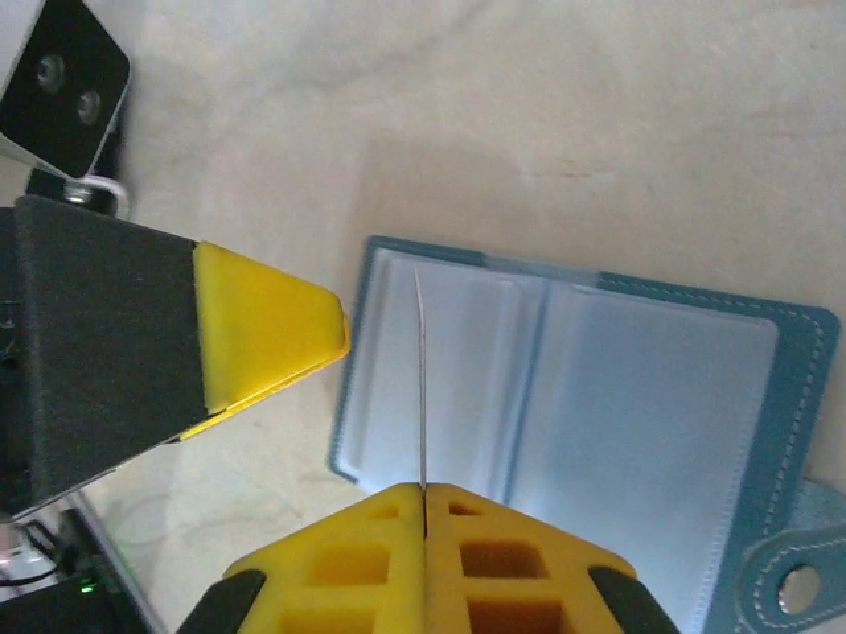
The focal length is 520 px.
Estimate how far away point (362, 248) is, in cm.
22.8
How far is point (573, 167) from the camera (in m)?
0.17
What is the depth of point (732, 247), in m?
0.14
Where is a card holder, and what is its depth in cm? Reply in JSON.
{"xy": [636, 412], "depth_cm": 14.4}
